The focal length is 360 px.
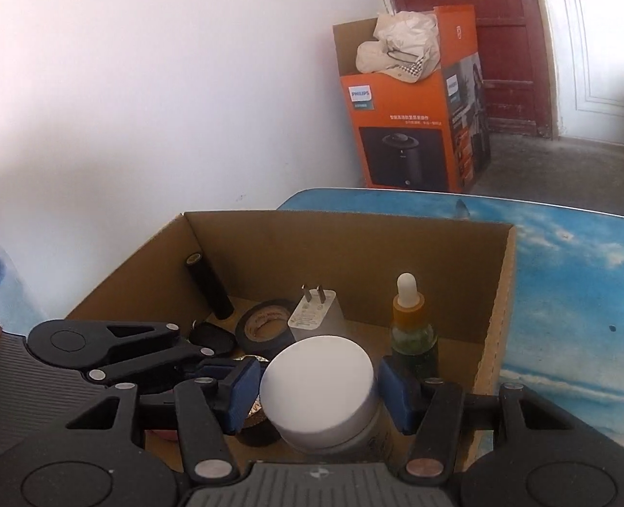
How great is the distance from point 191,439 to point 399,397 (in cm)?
6.3

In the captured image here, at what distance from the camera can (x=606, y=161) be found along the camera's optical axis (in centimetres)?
121.3

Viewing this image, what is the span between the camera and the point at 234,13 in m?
0.94

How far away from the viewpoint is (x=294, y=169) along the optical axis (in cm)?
126.7

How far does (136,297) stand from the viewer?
1.003ft

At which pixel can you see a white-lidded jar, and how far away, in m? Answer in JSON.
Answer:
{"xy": [320, 393], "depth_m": 0.125}

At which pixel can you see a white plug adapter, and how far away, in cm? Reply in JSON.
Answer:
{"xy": [317, 314], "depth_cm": 26.5}

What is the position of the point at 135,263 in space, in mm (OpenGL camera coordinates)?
(-162, -7, -306)

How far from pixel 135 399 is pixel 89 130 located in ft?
2.82

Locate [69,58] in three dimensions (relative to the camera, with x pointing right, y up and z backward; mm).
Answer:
(-569, 471, -618)

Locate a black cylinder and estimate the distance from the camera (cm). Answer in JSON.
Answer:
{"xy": [208, 284], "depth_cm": 34.4}

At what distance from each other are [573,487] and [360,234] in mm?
219

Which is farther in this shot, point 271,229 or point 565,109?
point 565,109

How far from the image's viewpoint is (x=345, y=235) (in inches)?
10.20

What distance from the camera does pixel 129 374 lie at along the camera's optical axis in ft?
0.45

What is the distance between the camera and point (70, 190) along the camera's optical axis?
699 millimetres

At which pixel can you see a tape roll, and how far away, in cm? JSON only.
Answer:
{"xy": [264, 326], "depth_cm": 32.4}

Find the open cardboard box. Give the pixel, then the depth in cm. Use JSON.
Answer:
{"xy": [351, 234], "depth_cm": 25.6}

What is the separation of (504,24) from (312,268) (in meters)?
1.77

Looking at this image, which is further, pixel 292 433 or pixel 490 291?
pixel 490 291

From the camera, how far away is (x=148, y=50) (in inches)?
30.42

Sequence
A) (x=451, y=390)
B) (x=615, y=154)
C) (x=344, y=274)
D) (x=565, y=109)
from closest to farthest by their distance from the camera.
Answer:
(x=451, y=390), (x=344, y=274), (x=615, y=154), (x=565, y=109)

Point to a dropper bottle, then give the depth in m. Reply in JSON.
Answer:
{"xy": [411, 326], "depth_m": 0.204}
